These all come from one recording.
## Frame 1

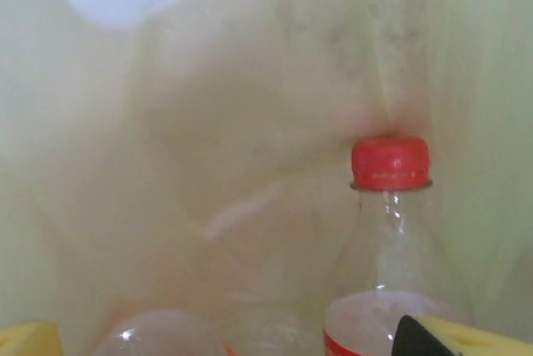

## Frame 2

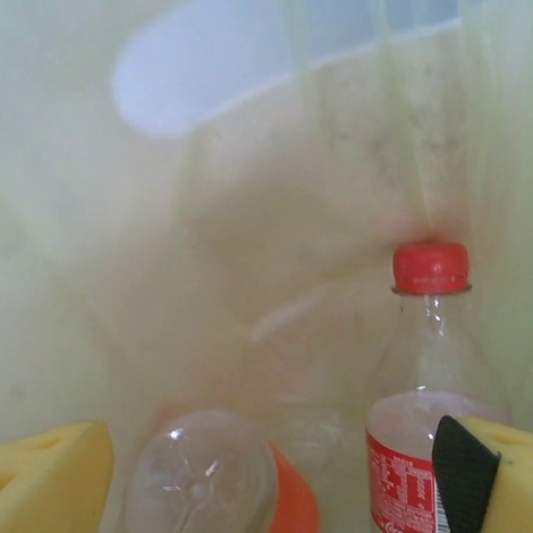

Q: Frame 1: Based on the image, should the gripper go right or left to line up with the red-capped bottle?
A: right
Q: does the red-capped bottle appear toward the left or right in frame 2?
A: right
